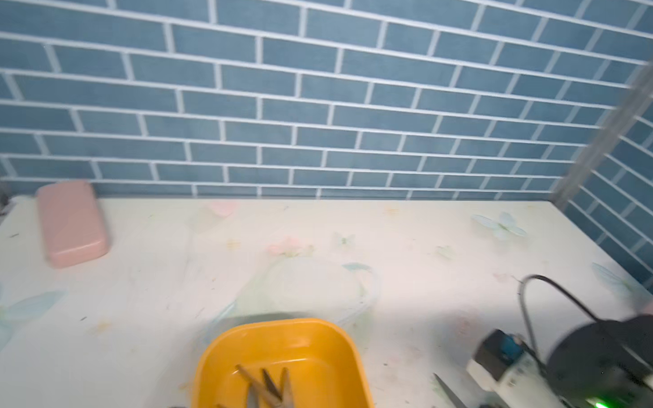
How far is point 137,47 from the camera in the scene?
1.489ft

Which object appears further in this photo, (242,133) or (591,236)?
(591,236)

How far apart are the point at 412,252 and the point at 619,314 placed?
14.68 inches

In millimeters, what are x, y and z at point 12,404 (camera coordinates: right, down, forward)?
(-312, 186, 286)

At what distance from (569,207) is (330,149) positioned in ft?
2.044

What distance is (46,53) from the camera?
0.441 meters

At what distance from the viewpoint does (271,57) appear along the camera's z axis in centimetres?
48.8

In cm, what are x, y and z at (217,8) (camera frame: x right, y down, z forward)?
(-14.8, -24.7, 44.3)

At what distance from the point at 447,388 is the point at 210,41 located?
0.549 metres

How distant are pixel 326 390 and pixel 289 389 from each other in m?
0.044

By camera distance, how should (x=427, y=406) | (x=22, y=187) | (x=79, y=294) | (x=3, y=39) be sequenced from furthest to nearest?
(x=22, y=187), (x=3, y=39), (x=79, y=294), (x=427, y=406)

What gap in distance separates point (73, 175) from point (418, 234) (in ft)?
2.053

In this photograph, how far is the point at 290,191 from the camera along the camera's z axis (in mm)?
637

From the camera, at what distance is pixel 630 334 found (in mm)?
170

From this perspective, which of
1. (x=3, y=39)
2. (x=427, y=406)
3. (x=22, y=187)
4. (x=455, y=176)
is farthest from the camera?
(x=455, y=176)

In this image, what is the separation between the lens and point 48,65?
44.9 centimetres

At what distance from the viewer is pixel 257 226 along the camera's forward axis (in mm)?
523

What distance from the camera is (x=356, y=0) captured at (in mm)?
463

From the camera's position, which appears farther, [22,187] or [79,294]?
[22,187]

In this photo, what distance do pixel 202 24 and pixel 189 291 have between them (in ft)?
1.142

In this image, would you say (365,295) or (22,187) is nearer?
(365,295)

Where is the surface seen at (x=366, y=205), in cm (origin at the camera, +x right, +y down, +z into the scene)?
(8.2, 0.6, 61.5)

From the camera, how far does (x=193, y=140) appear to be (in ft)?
1.781
